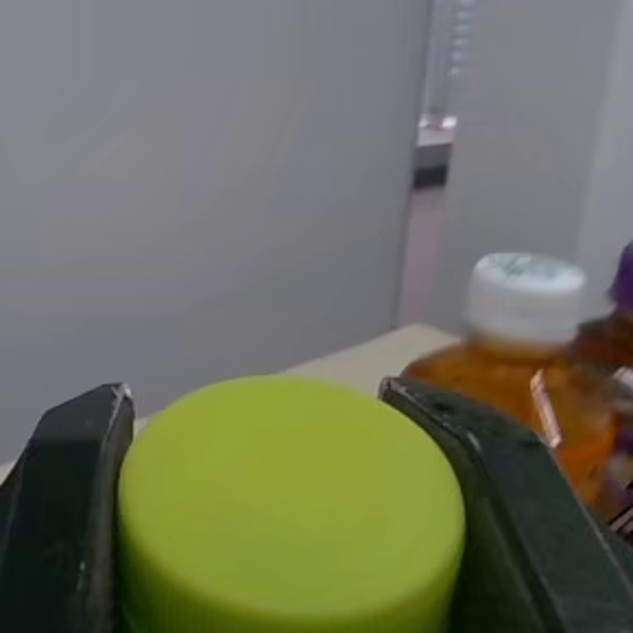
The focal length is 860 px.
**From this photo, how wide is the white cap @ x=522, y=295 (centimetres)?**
About 2.6 centimetres.

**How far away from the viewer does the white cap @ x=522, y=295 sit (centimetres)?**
About 21.1 centimetres.

